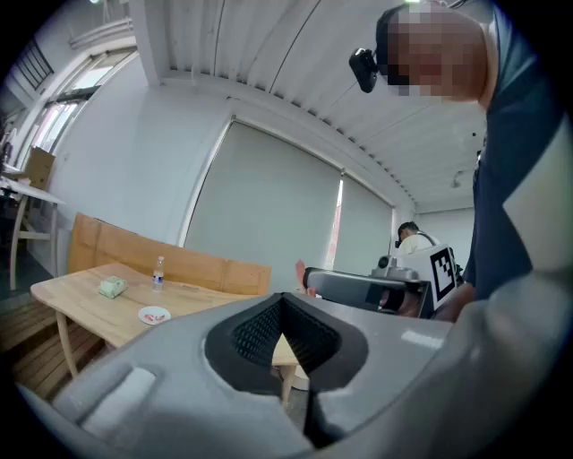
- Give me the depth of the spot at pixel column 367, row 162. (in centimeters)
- Roughly 197.3 cm from the viewpoint.
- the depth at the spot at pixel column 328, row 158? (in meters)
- I'd estimate 1.872 m.
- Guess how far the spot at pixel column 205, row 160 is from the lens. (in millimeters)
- I'd estimate 1101 mm.
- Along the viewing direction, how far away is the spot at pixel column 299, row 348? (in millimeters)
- I'd say 77 mm.
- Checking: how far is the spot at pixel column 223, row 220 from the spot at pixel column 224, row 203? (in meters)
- Roughly 0.167 m.
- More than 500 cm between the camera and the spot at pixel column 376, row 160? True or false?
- false
